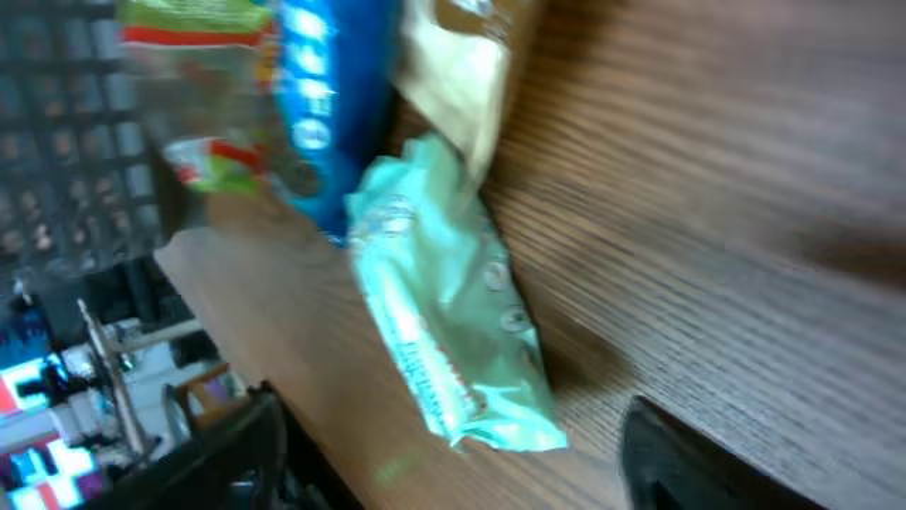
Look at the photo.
Scanning this photo from bottom to top, which do you reach first, the packet near [467, 36] or the green pouch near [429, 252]?
A: the green pouch B: the packet
-> A
Counting pixel columns from the left edge, does the snack bag near [190, 40] come before the middle column?
A: no B: yes
-> B
Within the frame, could more equal-width items be lined up side by side to the left of the snack bag near [190, 40] than to its right?
A: yes B: no
-> B
